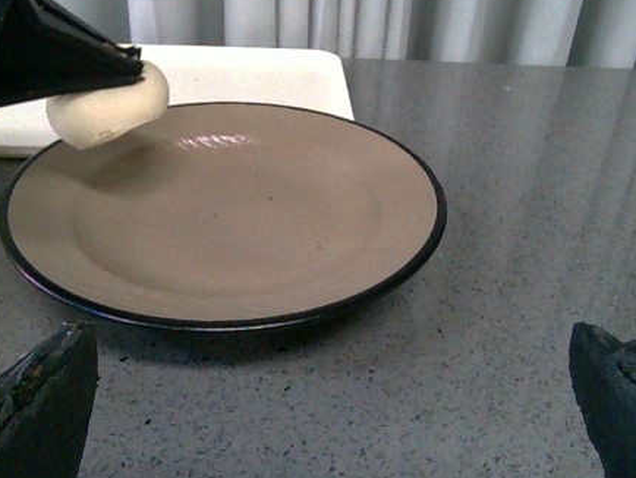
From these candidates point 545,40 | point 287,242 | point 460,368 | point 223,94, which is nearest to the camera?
point 460,368

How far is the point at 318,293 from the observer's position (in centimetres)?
24.2

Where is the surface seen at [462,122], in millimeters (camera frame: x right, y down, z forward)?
(128, -104, 527)

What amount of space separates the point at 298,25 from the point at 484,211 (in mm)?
369

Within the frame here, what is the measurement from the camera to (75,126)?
0.924ft

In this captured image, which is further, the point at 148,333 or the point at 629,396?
the point at 148,333

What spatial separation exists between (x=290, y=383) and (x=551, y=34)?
587 mm

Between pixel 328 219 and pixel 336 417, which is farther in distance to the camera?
pixel 328 219

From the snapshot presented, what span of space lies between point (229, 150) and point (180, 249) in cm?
9.5

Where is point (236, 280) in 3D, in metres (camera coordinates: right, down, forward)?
(-0.040, 0.020, 0.285)

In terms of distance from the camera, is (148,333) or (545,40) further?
(545,40)

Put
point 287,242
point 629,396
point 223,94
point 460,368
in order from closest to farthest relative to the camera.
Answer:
point 629,396 → point 460,368 → point 287,242 → point 223,94

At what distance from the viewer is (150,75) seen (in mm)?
289

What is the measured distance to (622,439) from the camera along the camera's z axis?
0.091m

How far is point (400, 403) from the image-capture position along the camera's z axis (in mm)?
249

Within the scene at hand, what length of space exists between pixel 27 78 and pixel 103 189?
0.085 meters

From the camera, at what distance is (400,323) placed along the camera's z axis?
29.1cm

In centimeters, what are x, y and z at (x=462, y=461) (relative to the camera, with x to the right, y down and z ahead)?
(5.4, 8.4, 22.9)

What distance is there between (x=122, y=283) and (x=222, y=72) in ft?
1.342

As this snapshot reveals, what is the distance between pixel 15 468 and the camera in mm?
73

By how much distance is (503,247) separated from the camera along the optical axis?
1.169 ft

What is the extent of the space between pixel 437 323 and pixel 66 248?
0.180 metres

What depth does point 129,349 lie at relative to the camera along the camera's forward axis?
263mm
